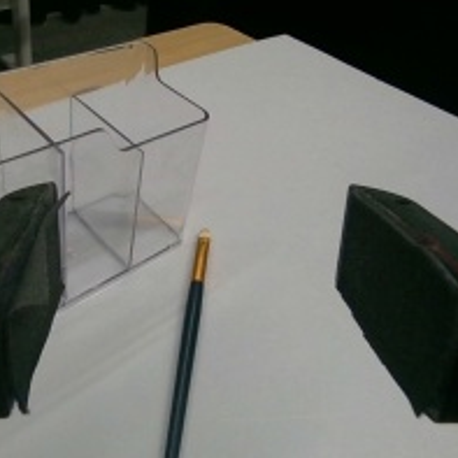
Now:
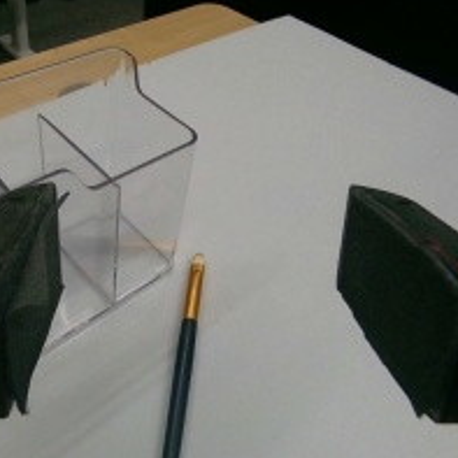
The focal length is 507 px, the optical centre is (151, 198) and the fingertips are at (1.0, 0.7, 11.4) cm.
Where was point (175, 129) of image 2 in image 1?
[189, 109]
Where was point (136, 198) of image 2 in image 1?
[151, 178]
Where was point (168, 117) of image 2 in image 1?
[183, 100]
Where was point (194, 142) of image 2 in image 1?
[206, 121]
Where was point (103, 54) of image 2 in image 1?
[128, 47]
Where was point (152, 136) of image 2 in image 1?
[169, 114]
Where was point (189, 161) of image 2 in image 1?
[200, 141]
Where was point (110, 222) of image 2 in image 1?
[129, 197]
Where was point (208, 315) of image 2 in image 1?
[213, 279]
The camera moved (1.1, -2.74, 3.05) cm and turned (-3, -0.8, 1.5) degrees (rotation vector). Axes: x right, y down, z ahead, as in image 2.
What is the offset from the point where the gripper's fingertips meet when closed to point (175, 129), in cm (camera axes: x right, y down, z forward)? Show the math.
In image 1: (189, 109)
Lens distortion: small
With the camera's turn undone = (189, 109) rotated by (3, 0.8, -1.5) degrees = (194, 80)
Disparity in y = 80 − 129 = -49 px
Pixels from centre = 80 − 198 = -118 px
Depth = (focal length × move down − pixels from centre × move ahead) / disparity = (507 × (-2.74) − (-118) × 3.05) / (-49) = (-1389.18 − (-359.9)) / (-49) = -1029.28 / (-49) = 21.0 cm
Right of the camera = (x − centre x) × depth / focal length = (175 − 151) × 21.0 / 507 = 1.0 cm
Down from the camera = (y − centre y) × depth / focal length = (129 − 198) × 21.0 / 507 = -2.9 cm
From the fingertips = (right, down, depth) − fingertips = (1.0, -2.9, 21.0) − (1.0, 0.7, 11.4) = (0.0, -3.6, 9.6) cm
Would the fingertips close on that exact spot? no
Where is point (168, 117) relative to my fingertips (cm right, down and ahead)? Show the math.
In image 1: (183, 100)
Lens distortion: small
With the camera's turn undone = (183, 100) rotated by (3, 0.8, -1.5) degrees = (188, 71)
Disparity in y = 71 − 117 = -46 px
Pixels from centre = 71 − 198 = -127 px
Depth = (focal length × move down − pixels from centre × move ahead) / disparity = (507 × (-2.74) − (-127) × 3.05) / (-46) = (-1389.18 − (-387.35)) / (-46) = -1001.83 / (-46) = 21.8 cm
Right of the camera = (x − centre x) × depth / focal length = (168 − 151) × 21.8 / 507 = 0.7 cm
Down from the camera = (y − centre y) × depth / focal length = (117 − 198) × 21.8 / 507 = -3.5 cm
From the fingertips = (right, down, depth) − fingertips = (0.7, -3.5, 21.8) − (1.0, 0.7, 11.4) = (-0.3, -4.2, 10.4) cm
Would the fingertips close on that exact spot? no
